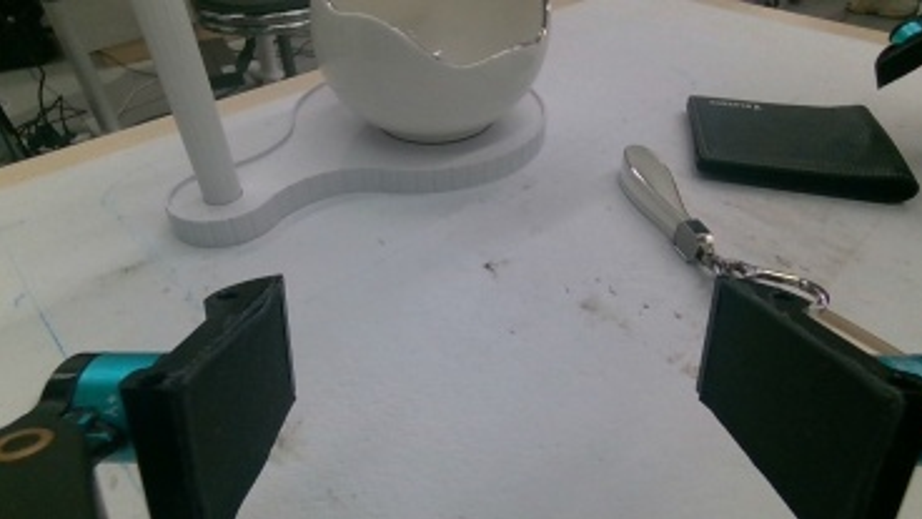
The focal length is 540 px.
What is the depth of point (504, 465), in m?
0.187
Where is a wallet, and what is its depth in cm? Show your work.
Pixel: (802, 149)
Edges: (692, 142), (902, 156)
Size in the image = sqrt((902 - 692)**2 + (156 - 142)**2) = 210 px
True size ~ 11.7 cm
Distance = focal length * true size / size in the image = 540 * 11.7 / 210 = 30.1 cm
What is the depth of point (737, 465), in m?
0.187
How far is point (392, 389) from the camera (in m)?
0.211
